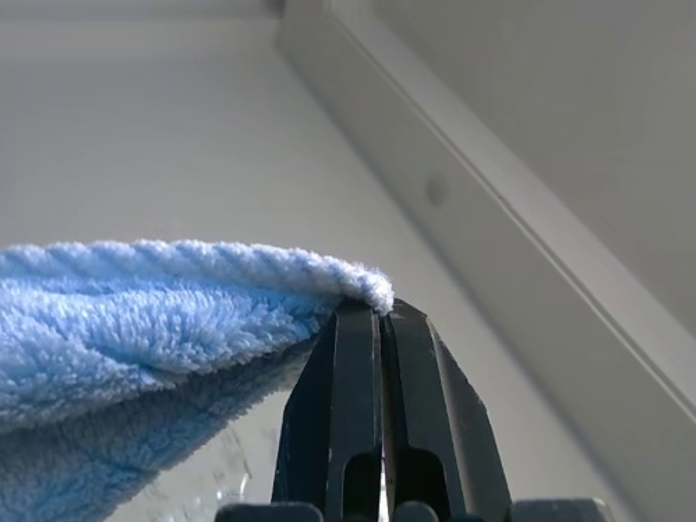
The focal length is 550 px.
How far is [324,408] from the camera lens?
0.283 ft

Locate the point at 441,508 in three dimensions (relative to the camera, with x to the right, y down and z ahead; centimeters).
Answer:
(1.2, 3.3, 7.3)

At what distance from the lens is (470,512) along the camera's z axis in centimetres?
7.0

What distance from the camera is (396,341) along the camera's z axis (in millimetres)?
104

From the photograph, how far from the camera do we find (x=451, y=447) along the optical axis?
0.081 meters

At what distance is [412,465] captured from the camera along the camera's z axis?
0.267 feet

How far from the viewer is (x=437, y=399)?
0.090 meters

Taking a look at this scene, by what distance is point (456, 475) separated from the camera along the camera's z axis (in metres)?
0.076

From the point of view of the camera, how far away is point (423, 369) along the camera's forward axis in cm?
9.7

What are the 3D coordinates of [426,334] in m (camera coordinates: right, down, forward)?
(0.015, 0.014, 0.106)

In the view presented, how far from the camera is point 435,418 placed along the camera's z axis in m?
0.086

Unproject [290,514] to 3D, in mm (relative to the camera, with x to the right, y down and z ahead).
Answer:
(-7, 30, 65)
